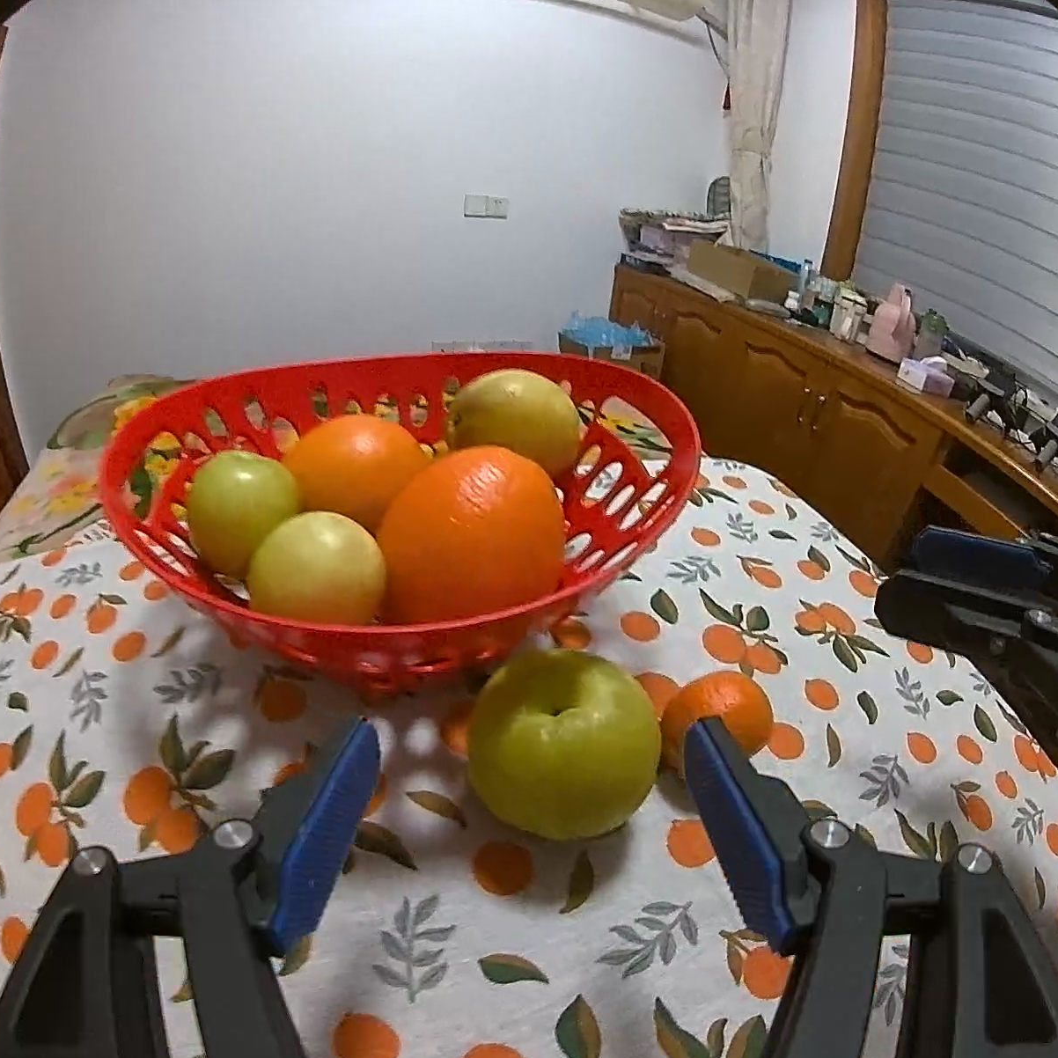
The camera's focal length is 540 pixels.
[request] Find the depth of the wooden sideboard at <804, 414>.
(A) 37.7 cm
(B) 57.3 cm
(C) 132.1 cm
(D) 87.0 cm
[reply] C
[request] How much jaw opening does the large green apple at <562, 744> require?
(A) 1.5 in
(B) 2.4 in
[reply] B
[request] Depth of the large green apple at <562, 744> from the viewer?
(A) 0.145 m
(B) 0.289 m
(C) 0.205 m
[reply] A
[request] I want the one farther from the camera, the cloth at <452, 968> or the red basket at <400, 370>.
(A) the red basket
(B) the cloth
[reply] A
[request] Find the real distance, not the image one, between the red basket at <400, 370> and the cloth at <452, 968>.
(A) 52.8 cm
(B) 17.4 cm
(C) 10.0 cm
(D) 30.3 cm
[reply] D
